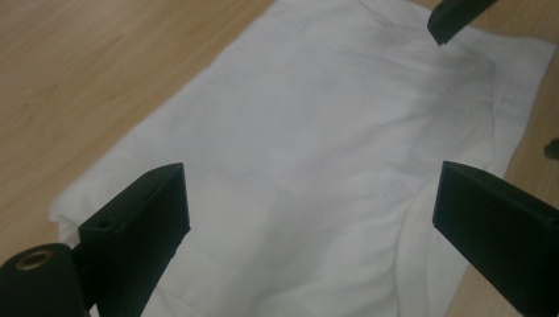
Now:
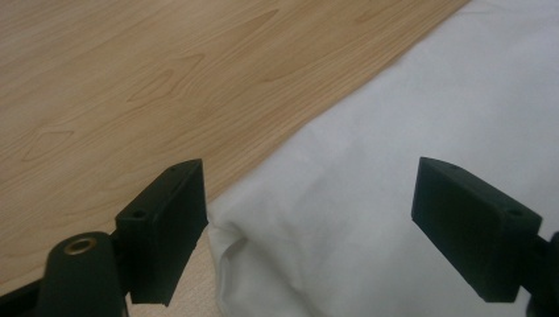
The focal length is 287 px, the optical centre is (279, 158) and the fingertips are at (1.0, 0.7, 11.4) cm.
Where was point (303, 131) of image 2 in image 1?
[129, 134]
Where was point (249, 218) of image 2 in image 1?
[80, 213]
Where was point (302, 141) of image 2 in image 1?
[127, 143]
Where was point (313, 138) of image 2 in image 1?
[136, 138]
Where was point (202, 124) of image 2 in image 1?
[56, 145]
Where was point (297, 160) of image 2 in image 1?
[123, 158]
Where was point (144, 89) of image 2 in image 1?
[3, 124]
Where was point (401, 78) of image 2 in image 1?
[214, 76]
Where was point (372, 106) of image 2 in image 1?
[190, 103]
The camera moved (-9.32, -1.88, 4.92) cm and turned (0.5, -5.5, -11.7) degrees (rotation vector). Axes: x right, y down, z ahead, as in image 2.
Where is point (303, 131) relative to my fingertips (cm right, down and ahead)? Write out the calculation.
In image 1: (129, 134)
Lens distortion: small
Corrected for the turn = (129, 134) rotated by (-0.5, 5.5, 11.7) degrees = (170, 112)
Disparity in x = 170 - 303 = -133 px
Pixels from centre = 170 - 279 = -109 px
Depth = (focal length * move right - pixels from centre * move ahead) / disparity = (287 * (-9.32) - (-109) * 4.92) / (-133) = (-2674.84 - (-536.28)) / (-133) = -2138.56 / (-133) = 16.1 cm
Right of the camera = (x - centre x) * depth / focal length = (303 - 279) * 16.1 / 287 = 1.3 cm
Down from the camera = (y - centre y) * depth / focal length = (131 - 158) * 16.1 / 287 = -1.5 cm
Offset = (right, down, depth) - fingertips = (1.3, -1.5, 16.1) - (1.0, 0.7, 11.4) = (0.3, -2.2, 4.7) cm
Would the fingertips close on that exact spot? no
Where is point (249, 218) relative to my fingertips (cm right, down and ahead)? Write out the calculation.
In image 1: (80, 213)
Lens distortion: small
Corrected for the turn = (80, 213) rotated by (-0.5, 5.5, 11.7) degrees = (111, 176)
Disparity in x = 111 - 249 = -138 px
Pixels from centre = 111 - 279 = -168 px
Depth = (focal length * move right - pixels from centre * move ahead) / disparity = (287 * (-9.32) - (-168) * 4.92) / (-138) = (-2674.84 - (-826.56)) / (-138) = -1848.28 / (-138) = 13.4 cm
Right of the camera = (x - centre x) * depth / focal length = (249 - 279) * 13.4 / 287 = -1.4 cm
Down from the camera = (y - centre y) * depth / focal length = (218 - 158) * 13.4 / 287 = 2.8 cm
Offset = (right, down, depth) - fingertips = (-1.4, 2.8, 13.4) - (1.0, 0.7, 11.4) = (-2.4, 2.1, 2.0) cm
Would the fingertips close on that exact spot? no
